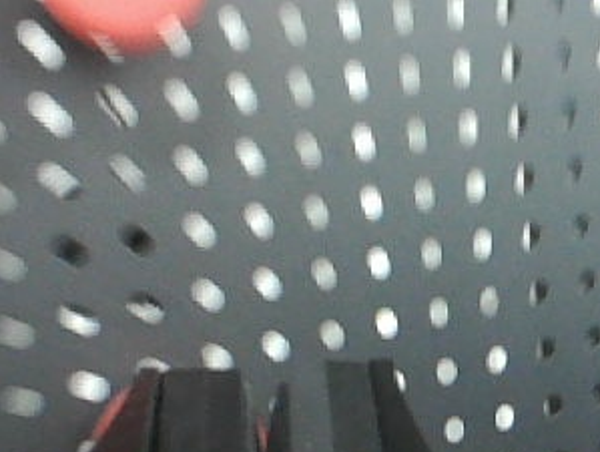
Does the spot at pixel (350, 63) fall at a range of less than 590 mm from the camera? Yes or no?
Yes.

I'd like the distance from the camera to the spot at pixel (231, 61).
240 mm.

Find the real distance, not the image one, between the spot at pixel (41, 256) and the spot at pixel (285, 322).
63 mm.

From where the camera is, is the spot at pixel (41, 256) the more distant one compared to the spot at pixel (414, 282)? Yes or no?
No.

So how far away from us is the spot at pixel (11, 141) in this picture?
221 mm.

